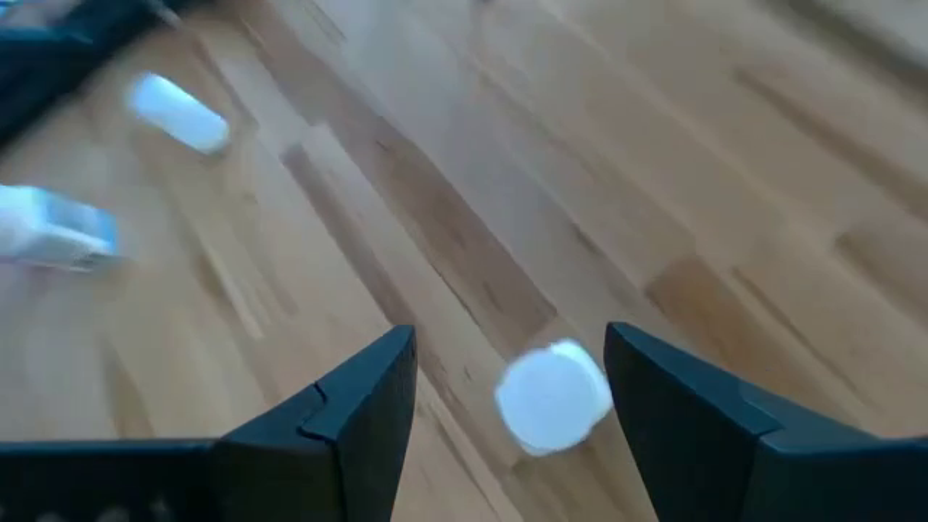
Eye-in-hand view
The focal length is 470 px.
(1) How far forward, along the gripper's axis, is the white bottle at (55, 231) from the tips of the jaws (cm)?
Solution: 22.0
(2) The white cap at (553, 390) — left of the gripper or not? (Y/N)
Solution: N
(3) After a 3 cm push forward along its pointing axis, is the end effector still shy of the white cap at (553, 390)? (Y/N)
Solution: Y
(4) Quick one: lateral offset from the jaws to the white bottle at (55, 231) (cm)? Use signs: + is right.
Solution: -30.8
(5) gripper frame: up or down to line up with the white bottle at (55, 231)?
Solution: down
